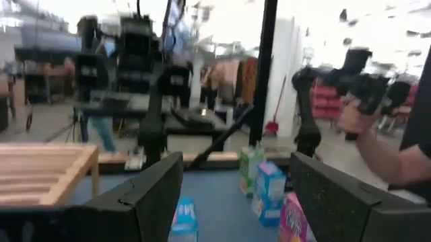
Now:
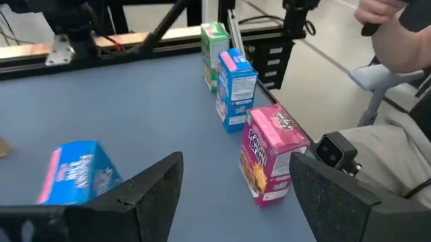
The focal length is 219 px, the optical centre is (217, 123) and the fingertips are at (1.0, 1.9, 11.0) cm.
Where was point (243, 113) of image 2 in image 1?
[276, 208]
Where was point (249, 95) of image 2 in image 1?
[281, 192]
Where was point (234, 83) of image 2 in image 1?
[271, 182]
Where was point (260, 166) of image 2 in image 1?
[297, 235]
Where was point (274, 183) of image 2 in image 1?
out of view
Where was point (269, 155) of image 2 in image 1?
[303, 221]
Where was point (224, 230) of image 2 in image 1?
out of view
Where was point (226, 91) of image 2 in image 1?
[263, 190]
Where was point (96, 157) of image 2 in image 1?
[194, 214]
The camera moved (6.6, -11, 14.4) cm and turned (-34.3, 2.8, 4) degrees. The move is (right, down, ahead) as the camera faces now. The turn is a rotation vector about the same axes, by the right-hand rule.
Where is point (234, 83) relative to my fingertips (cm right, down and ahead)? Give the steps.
Match in image 1: (271, 182)
Lens distortion: small
Without the rotation = (271, 182) rotated by (34.3, -2.8, -4) degrees = (260, 43)
Disparity in y = 43 - 83 = -40 px
Pixels from centre = 43 - 123 = -80 px
Depth = (focal length * move down - pixels from centre * move ahead) / disparity = (219 * (-11) - (-80) * 14.4) / (-40) = (-2409 - (-1152)) / (-40) = -1257 / (-40) = 31.4 cm
Right of the camera = (x - centre x) * depth / focal length = (234 - 217) * 31.4 / 219 = 2.4 cm
Down from the camera = (y - centre y) * depth / focal length = (83 - 123) * 31.4 / 219 = -5.7 cm
From the fingertips = (right, down, depth) - fingertips = (2.4, -5.7, 31.4) - (1.0, 1.9, 11.0) = (1.4, -7.6, 20.4) cm
Would the fingertips close on that exact spot? no
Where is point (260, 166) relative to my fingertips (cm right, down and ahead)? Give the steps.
Match in image 1: (297, 235)
Lens distortion: small
Without the rotation = (297, 235) rotated by (34.3, -2.8, -4) degrees = (280, 90)
Disparity in y = 90 - 166 = -76 px
Pixels from centre = 90 - 123 = -33 px
Depth = (focal length * move down - pixels from centre * move ahead) / disparity = (219 * (-11) - (-33) * 14.4) / (-76) = (-2409 - (-475.2)) / (-76) = -1933.8 / (-76) = 25.4 cm
Right of the camera = (x - centre x) * depth / focal length = (260 - 217) * 25.4 / 219 = 5.0 cm
Down from the camera = (y - centre y) * depth / focal length = (166 - 123) * 25.4 / 219 = 5.0 cm
From the fingertips = (right, down, depth) - fingertips = (5.0, 5.0, 25.4) - (1.0, 1.9, 11.0) = (4.0, 3.1, 14.4) cm
Would the fingertips close on that exact spot? no
